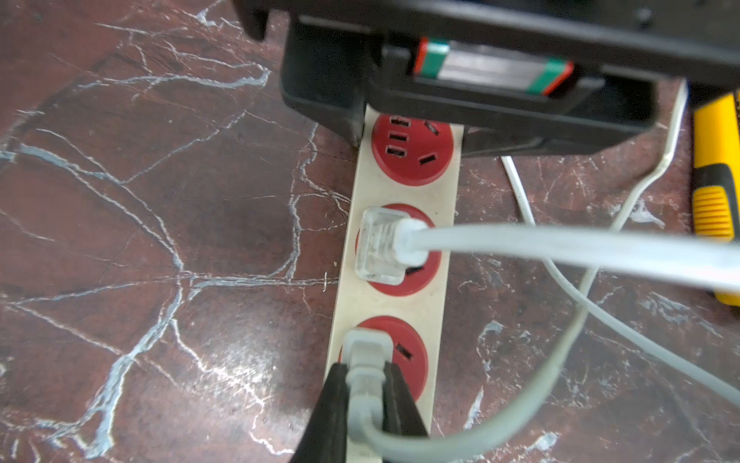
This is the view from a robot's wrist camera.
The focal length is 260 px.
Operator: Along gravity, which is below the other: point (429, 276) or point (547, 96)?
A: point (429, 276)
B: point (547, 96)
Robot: A
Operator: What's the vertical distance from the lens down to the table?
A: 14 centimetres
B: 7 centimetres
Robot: A
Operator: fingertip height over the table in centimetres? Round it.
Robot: 4 centimetres
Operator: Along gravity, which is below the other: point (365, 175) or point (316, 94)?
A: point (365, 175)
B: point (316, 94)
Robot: A
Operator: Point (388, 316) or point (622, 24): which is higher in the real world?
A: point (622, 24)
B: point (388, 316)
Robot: A
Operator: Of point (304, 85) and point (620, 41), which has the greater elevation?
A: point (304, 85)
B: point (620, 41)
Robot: B
